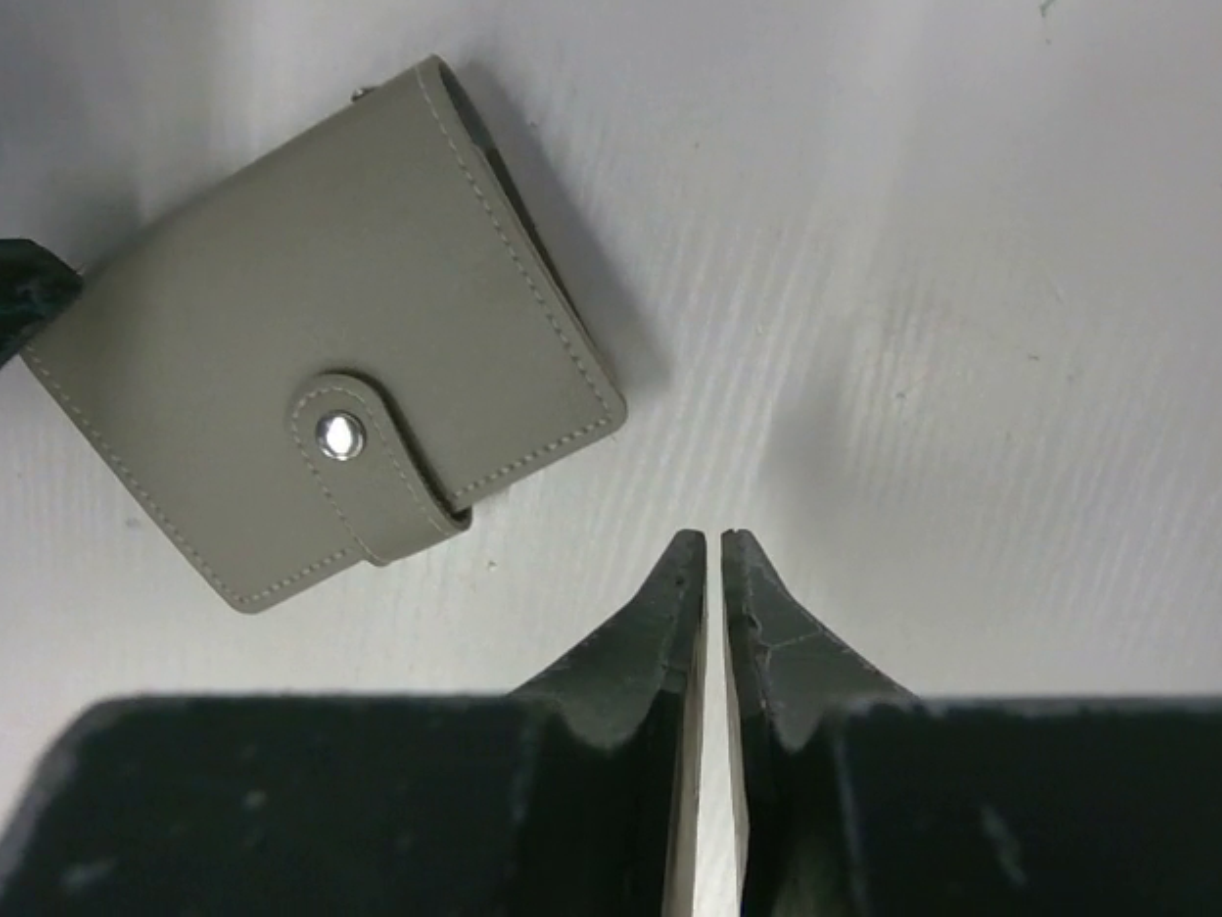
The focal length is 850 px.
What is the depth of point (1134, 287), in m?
0.173
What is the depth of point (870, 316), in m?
0.177
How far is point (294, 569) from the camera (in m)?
0.182
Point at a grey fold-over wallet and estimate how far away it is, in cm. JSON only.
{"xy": [318, 363], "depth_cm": 16.6}
